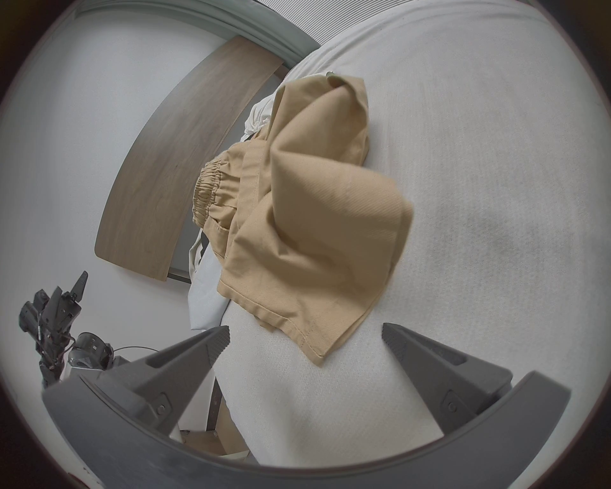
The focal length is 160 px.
Operator: If you stretched a string from the point at (371,146) straight to the point at (238,349), how long would it be? [inches]
Robot: Somewhere around 10.7 inches.
Operator: If you stretched a string from the point at (209,261) straight to the point at (193,315), how long would it be? [inches]
Robot: Somewhere around 4.2 inches.
Operator: If you stretched a string from the point at (431,246) straight to the point at (363,310), how long would it be? [inches]
Robot: Somewhere around 2.1 inches.
Operator: So how far away from us is the point at (431,246) in this picture? [inches]
Robot: Depth: 3.0 inches.
Operator: camera to the point at (285,189) longer than camera to the point at (193,315)? Return a boolean.
Robot: false
Operator: Report the depth value at the point at (363,310). [inches]
Robot: That's 3.5 inches.
